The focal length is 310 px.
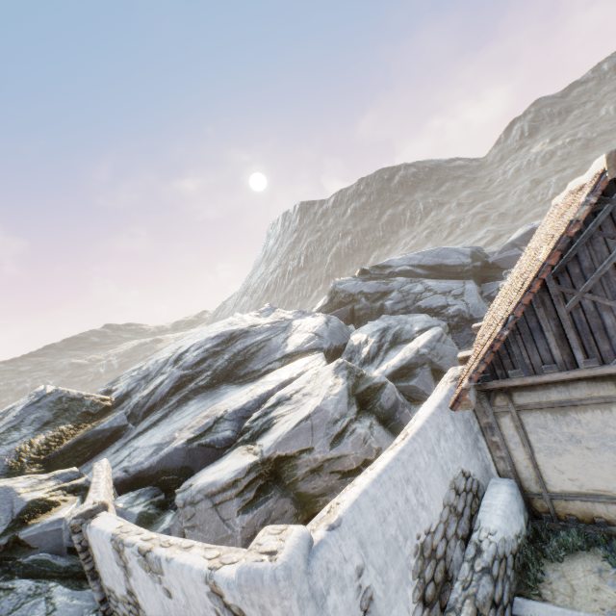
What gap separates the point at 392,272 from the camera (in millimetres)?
25672

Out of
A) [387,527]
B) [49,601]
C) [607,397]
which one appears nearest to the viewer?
[387,527]

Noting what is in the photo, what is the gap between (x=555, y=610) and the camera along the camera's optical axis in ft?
15.1

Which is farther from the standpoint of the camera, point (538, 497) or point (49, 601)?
point (49, 601)

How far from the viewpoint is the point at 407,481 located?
4754 mm

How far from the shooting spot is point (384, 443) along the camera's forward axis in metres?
8.55

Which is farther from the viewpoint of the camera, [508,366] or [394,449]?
[508,366]

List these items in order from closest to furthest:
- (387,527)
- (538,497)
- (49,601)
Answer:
(387,527), (538,497), (49,601)

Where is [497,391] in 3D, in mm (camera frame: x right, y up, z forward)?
(3658, -1610, 5957)

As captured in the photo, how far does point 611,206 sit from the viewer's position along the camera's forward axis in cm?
437

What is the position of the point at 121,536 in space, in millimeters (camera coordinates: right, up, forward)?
(-3340, -4099, 5523)

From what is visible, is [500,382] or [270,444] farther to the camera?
[270,444]

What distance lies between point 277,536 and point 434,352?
40.9ft

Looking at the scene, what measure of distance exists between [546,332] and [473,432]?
2.67m

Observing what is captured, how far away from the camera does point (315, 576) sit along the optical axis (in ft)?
11.0

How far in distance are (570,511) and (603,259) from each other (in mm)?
4643

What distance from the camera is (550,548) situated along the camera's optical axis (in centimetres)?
544

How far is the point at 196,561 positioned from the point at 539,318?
6.28 m

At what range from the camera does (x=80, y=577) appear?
790cm

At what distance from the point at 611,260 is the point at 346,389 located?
6780mm

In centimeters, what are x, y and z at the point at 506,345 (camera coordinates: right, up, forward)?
(353, -66, 548)

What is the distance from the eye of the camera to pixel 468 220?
66312mm

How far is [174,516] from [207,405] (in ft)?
16.5
